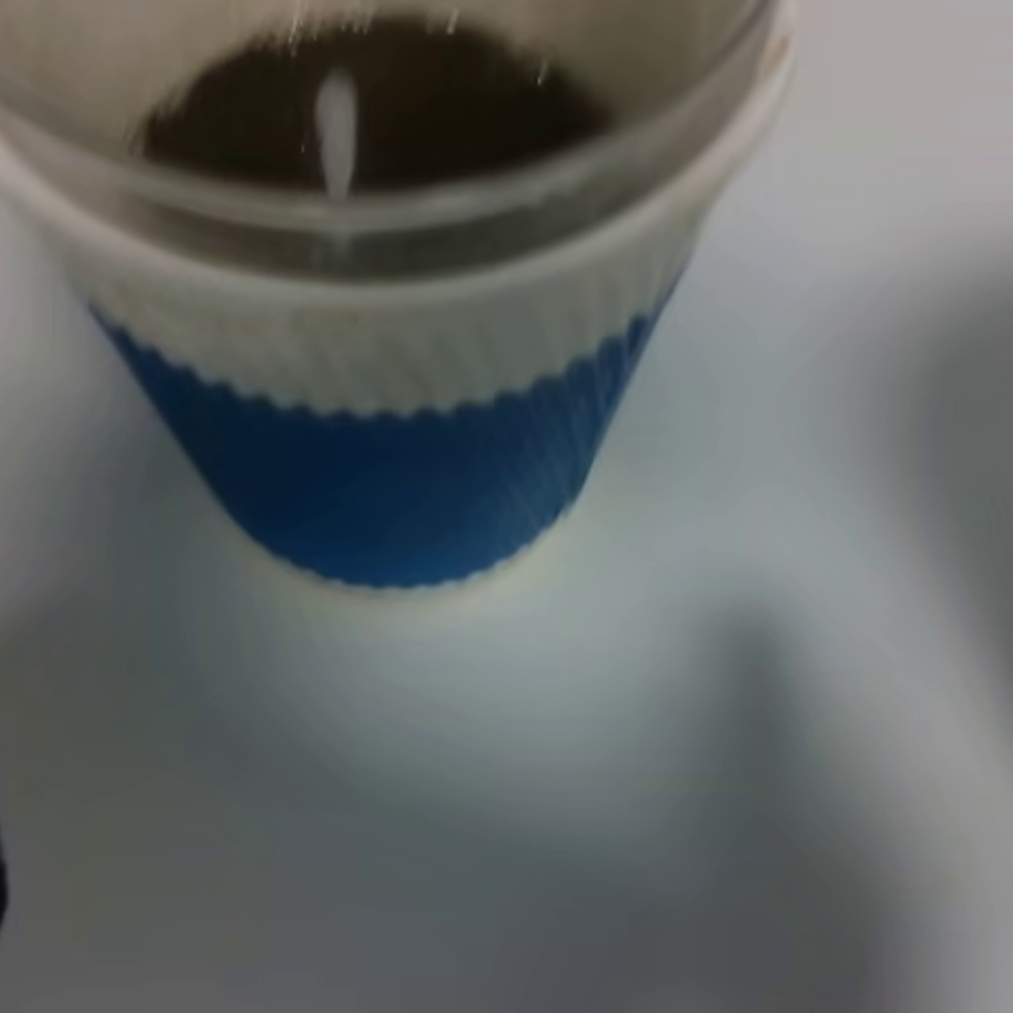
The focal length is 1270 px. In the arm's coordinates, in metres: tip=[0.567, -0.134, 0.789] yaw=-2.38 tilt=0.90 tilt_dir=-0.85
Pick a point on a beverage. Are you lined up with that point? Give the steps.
Beverage: at (370, 96)
Spot straight below the gripper: (505, 938)
Offset right in the picture ≈ -0.019 m
Offset up in the picture ≈ 0.093 m
Picture right, in the arm's axes = (cos(yaw), sin(yaw)) = (cos(-2.38), sin(-2.38)) = (-0.724, -0.690)
Picture up, in the arm's axes = (-sin(yaw), cos(yaw)) = (0.690, -0.724)
Move = offset right × picture right + offset up × picture up = -0.019 × (-0.724, -0.690) + 0.093 × (0.690, -0.724) = (0.078, -0.054) m
Target = tip + move = (0.567, -0.134) + (0.078, -0.054) = (0.645, -0.188) m
Length of the move = √(0.078² + (-0.054)²) = 0.095 m
Lined up (within 0.02 m)? 0.095 ≥ 0.02, so no
